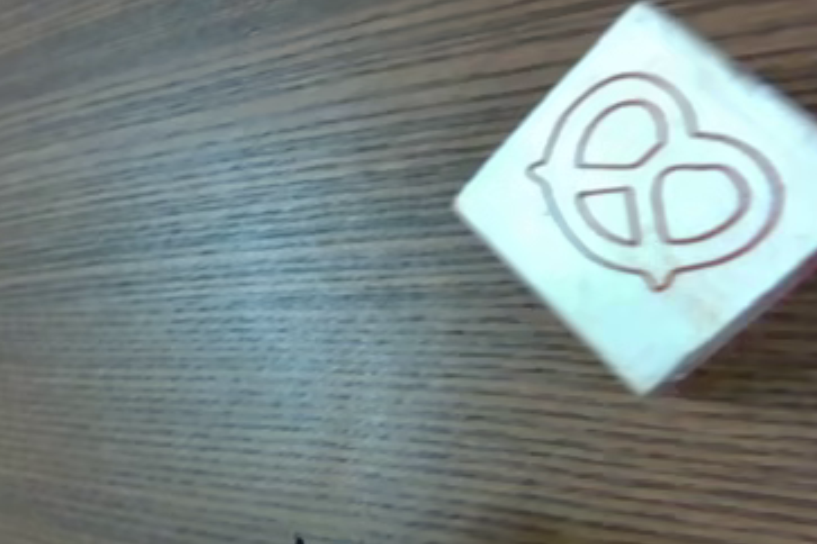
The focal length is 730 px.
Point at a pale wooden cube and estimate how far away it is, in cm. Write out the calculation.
Position in the image: (667, 194)
Opposite edges: (561, 83), (776, 298)
Apparent span = √((776 - 561)² + (298 - 83)²) = 304 px
Real span ≈ 3.1 cm
Depth = focal length · real span / apparent span = 730 · 3.1 / 304 = 7.4 cm
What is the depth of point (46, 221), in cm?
17.1
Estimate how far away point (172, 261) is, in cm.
14.9
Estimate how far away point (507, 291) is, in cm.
11.2
